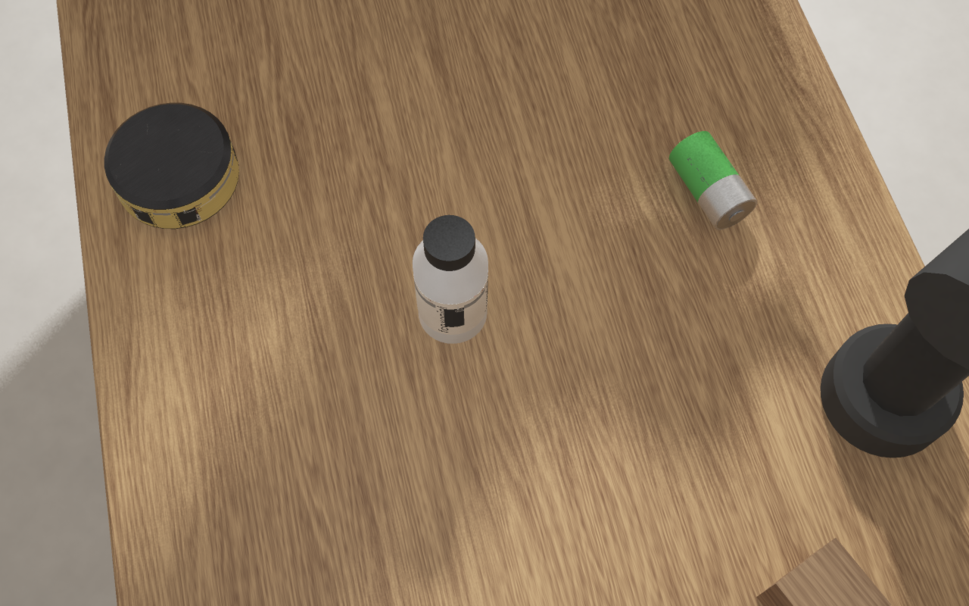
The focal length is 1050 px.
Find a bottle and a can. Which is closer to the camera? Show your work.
Bottle: pixel (451, 280), depth ≈ 61.2 cm
Can: pixel (172, 165), depth ≈ 69.9 cm
Comparison: 61.2 < 69.9
Answer: bottle
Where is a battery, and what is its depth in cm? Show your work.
Position in the image: (712, 180)
Endpoints: (684, 139), (740, 221)
Size in pixels = √((740 - 684)² + (221 - 139)²) = 99 px
Real size ≈ 6.7 cm
Depth = focal length · real size / size in pixels = 1050 · 6.7 / 99 = 71.1 cm
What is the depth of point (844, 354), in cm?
64.6
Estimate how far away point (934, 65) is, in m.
1.583
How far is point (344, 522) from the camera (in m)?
0.635
